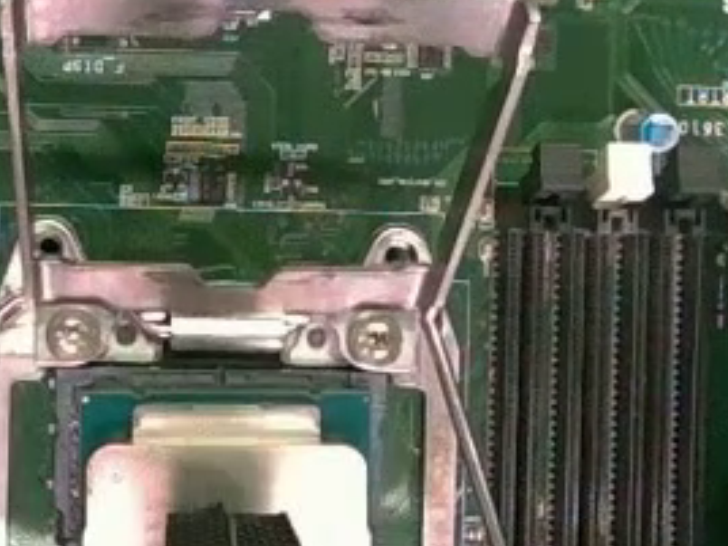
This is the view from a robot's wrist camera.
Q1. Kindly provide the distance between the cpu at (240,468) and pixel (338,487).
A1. Best guess: 1.5 centimeters.

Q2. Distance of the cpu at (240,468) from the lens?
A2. About 16.7 centimeters.

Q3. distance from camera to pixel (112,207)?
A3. I'd say 16.7 centimeters.

